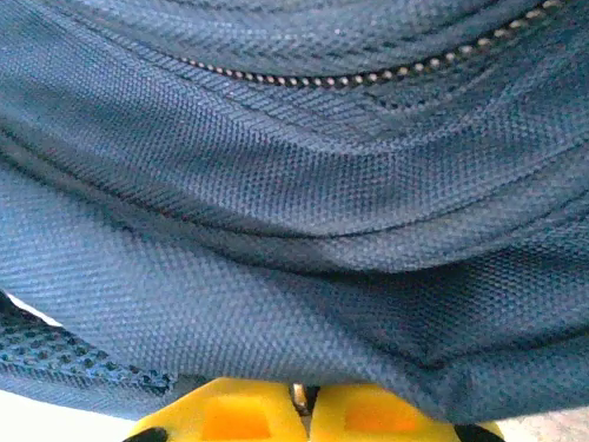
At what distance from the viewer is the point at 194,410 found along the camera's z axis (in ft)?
0.230

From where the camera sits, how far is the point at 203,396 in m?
0.074

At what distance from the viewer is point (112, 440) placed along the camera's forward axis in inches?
7.27

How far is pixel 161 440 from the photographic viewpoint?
2.46 inches

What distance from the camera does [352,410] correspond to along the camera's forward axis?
0.232ft

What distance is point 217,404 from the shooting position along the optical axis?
0.238 ft

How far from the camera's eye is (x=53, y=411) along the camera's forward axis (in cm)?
19.8

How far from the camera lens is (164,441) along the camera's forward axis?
0.204 ft

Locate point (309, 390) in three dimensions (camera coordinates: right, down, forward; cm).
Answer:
(0.2, 2.7, 7.5)

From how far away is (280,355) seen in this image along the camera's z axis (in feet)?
0.216
